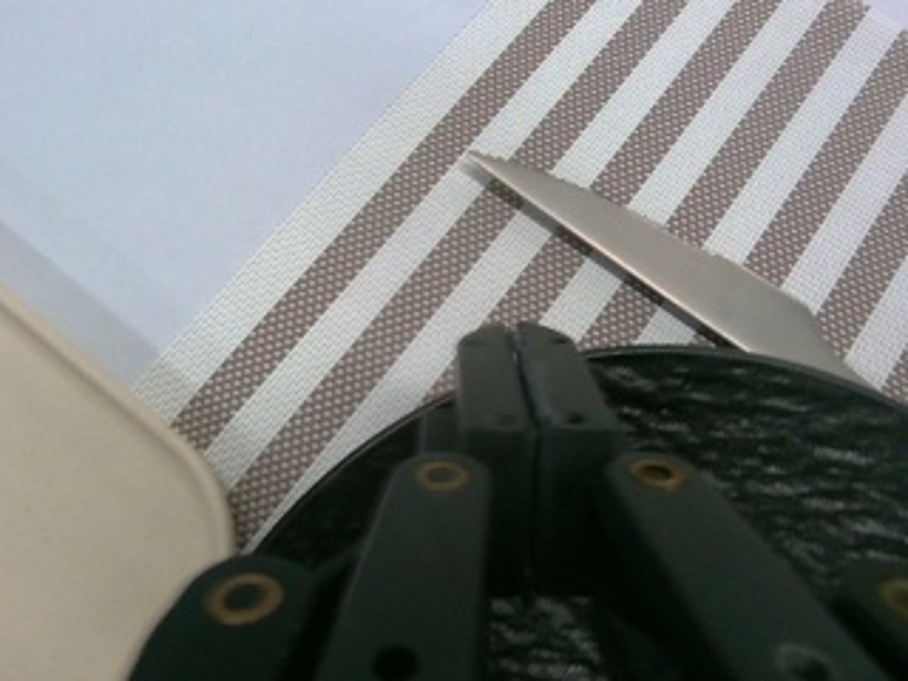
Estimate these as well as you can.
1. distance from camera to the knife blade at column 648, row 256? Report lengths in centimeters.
Maybe 16.3 centimeters.
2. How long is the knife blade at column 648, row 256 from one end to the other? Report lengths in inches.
I make the knife blade at column 648, row 256 about 4.6 inches.
